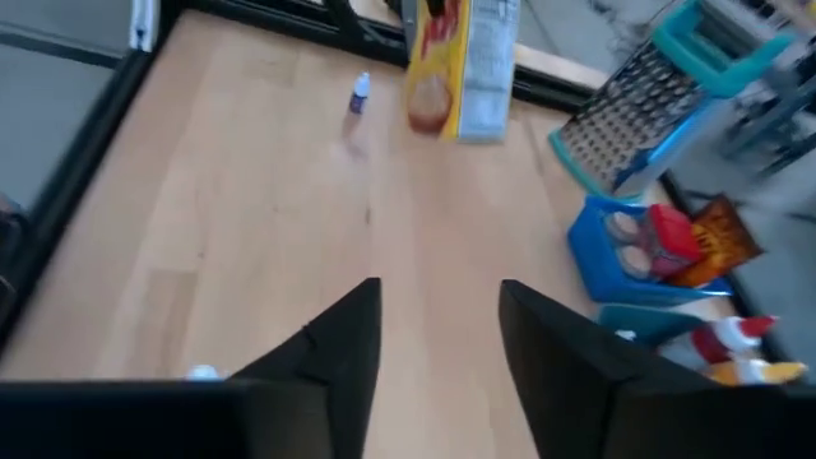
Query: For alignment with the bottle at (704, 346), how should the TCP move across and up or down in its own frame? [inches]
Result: right by 9.9 in; down by 6.7 in
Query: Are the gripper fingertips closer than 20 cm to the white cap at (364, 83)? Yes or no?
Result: no
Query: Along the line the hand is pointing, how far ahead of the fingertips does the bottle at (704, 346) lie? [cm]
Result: 20.7 cm
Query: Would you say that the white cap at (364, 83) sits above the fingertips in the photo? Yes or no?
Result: yes
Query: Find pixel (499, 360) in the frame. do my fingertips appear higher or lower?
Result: higher
